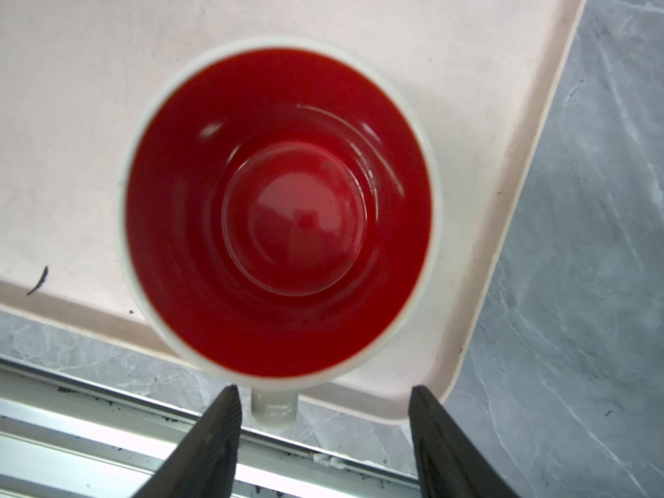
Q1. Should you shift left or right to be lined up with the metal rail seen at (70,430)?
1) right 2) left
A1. 2

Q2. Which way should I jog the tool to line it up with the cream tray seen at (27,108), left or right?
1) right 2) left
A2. 2

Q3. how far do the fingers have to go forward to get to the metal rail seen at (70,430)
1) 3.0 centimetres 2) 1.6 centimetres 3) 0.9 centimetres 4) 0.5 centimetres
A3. 1

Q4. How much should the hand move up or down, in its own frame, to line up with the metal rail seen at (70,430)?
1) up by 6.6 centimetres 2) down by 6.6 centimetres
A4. 2

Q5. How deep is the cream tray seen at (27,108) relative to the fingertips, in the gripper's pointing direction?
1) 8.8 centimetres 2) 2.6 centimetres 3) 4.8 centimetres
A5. 1

